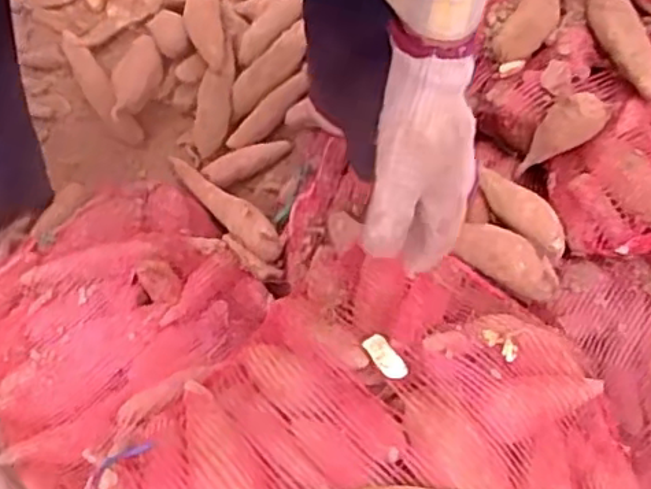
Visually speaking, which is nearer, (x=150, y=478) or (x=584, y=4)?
(x=150, y=478)

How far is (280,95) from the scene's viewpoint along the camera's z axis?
3.390 ft

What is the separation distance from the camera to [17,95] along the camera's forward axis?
0.794 meters

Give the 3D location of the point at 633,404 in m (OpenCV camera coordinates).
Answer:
(0.330, 0.172, 0.802)

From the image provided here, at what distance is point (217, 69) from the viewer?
1036 mm

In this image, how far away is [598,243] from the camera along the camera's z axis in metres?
0.791

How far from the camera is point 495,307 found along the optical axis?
754 mm

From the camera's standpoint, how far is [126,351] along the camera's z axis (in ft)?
2.660

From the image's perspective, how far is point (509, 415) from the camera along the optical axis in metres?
0.660

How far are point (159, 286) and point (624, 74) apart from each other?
0.571 meters

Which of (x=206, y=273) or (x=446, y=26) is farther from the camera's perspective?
(x=206, y=273)

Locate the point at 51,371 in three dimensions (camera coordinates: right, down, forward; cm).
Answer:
(-28.5, 13.3, 81.8)

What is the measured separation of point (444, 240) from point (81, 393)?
1.444 feet

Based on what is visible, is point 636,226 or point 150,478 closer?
point 150,478

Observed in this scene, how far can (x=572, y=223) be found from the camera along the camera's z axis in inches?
31.79

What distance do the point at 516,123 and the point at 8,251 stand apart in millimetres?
604

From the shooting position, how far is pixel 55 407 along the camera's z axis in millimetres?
802

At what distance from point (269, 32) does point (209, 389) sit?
51.9 centimetres

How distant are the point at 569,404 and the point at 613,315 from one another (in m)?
0.149

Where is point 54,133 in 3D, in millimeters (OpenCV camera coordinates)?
(-373, -153, 1084)

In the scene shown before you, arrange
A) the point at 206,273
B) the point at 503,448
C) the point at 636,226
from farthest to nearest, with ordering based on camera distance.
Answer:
the point at 206,273 > the point at 636,226 > the point at 503,448

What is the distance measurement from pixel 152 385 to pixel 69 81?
0.514 meters

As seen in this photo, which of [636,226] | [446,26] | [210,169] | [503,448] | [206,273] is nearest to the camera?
[446,26]
